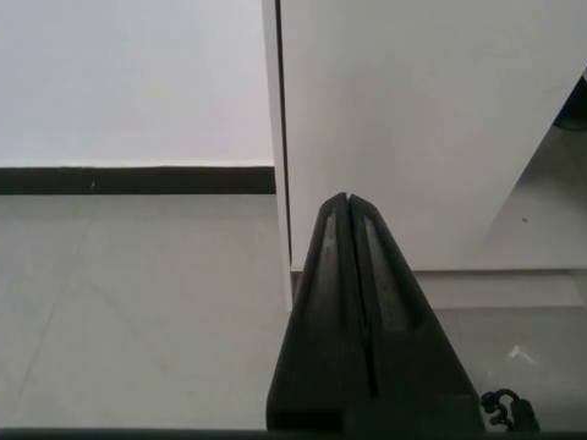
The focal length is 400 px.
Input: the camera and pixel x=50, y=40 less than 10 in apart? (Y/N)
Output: N
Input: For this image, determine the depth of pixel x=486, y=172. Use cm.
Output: 36.9 cm
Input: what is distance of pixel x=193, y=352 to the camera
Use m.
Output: 0.554 m
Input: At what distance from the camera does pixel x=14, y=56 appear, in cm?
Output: 54.0 cm
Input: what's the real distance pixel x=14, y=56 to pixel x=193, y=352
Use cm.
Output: 45.8 cm
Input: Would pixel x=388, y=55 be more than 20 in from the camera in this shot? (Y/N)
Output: N
